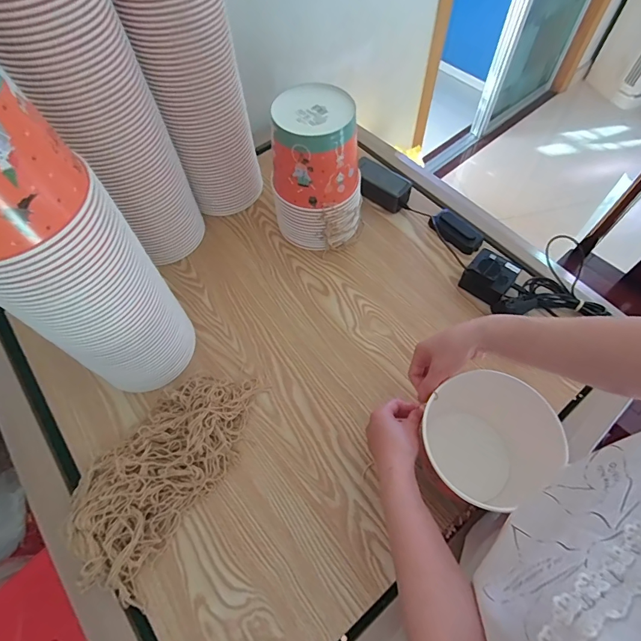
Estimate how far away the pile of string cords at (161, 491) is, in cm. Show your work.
Endpoints: (228, 381), (86, 584)
True span ≈ 35.6 cm
Span in pixels = √((228 − 86)² + (584 − 381)²) = 248 px
Focal length ≈ 400 px
Depth = focal length × true span ÷ span in pixels = 400 × 35.6 ÷ 248 = 57.4 cm
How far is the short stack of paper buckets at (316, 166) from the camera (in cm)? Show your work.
Endpoints: (311, 83), (320, 250)
True span ≈ 29.7 cm
Span in pixels = √((320 − 311)² + (250 − 83)²) = 167 px
Depth = focal length × true span ÷ span in pixels = 400 × 29.7 ÷ 167 = 71.1 cm
